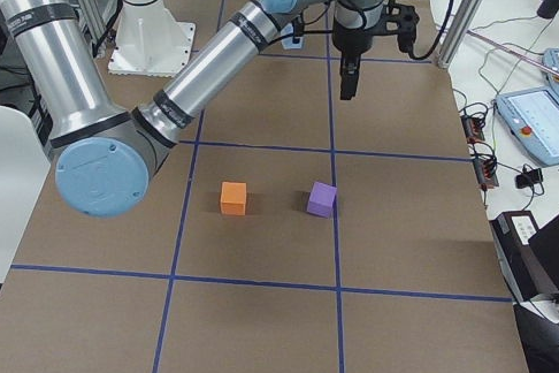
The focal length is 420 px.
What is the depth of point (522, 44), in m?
1.662
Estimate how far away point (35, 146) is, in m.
1.460
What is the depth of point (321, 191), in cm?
108.7
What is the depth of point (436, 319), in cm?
96.6
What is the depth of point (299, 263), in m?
1.041
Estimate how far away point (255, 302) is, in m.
0.983
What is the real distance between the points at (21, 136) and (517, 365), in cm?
155.0
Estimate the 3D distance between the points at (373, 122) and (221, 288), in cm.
67.7
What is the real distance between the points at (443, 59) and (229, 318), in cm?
106.5
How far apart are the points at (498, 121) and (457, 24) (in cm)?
37.2
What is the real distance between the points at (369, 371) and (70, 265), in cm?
73.1
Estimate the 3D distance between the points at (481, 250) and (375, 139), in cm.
40.5
